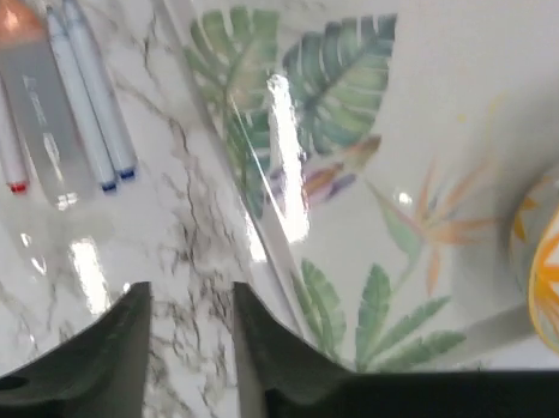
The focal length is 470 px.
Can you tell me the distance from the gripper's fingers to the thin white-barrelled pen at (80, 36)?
Roughly 0.132 meters.

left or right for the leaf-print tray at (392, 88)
Right, no doubt.

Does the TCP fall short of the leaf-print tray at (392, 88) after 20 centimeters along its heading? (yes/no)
No

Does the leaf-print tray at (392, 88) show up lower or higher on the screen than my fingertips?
In the shot, the leaf-print tray at (392, 88) appears higher than the fingertips.

